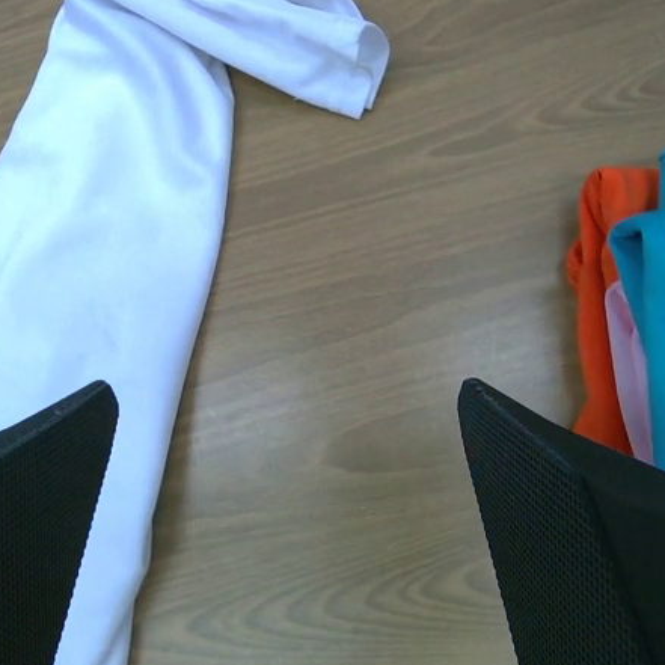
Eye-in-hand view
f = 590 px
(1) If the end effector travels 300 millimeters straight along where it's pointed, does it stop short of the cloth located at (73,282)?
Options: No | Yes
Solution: No
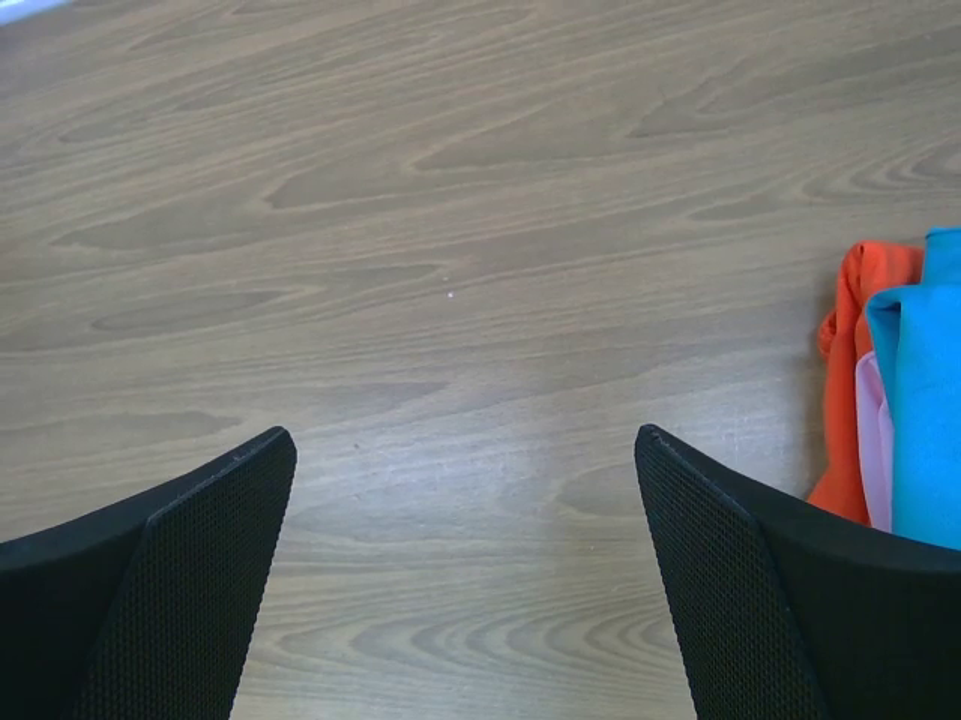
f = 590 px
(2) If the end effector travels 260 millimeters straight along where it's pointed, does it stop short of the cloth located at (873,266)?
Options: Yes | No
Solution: No
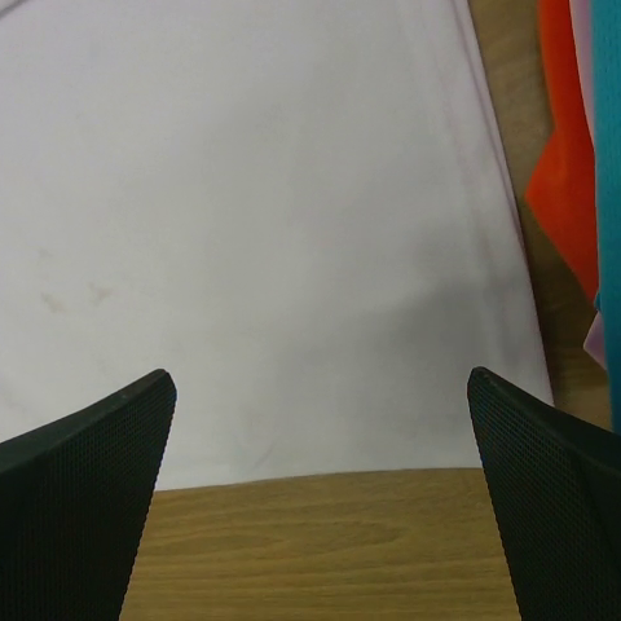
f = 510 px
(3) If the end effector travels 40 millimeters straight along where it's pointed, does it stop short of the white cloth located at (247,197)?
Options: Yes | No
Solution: Yes
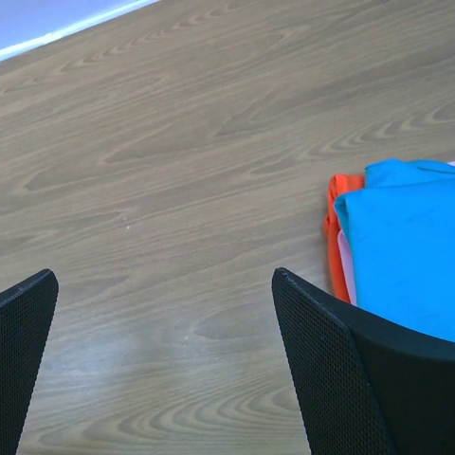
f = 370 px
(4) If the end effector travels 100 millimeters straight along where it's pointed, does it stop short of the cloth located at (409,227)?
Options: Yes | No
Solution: No
